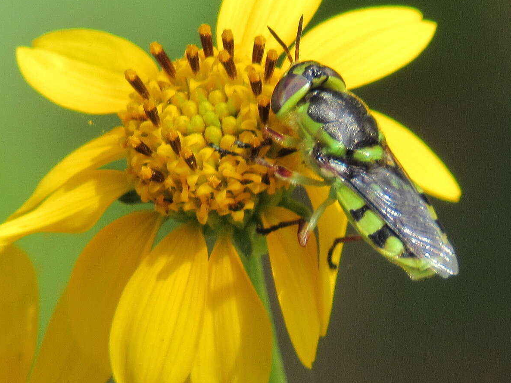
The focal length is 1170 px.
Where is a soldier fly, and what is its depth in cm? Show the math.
Pixel: (356, 169)
Edges: (269, 28), (444, 277)
Apparent size = sqrt((444 - 269)^2 + (277 - 28)^2) = 304 px
True size: about 1.2 cm
Distance = focal length * true size / apparent size = 1170 * 1.2 / 304 = 4.6 cm
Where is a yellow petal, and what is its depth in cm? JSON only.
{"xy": [295, 284], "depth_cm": 4.5}
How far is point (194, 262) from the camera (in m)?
0.046
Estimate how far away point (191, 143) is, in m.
0.047
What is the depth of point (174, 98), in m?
0.049
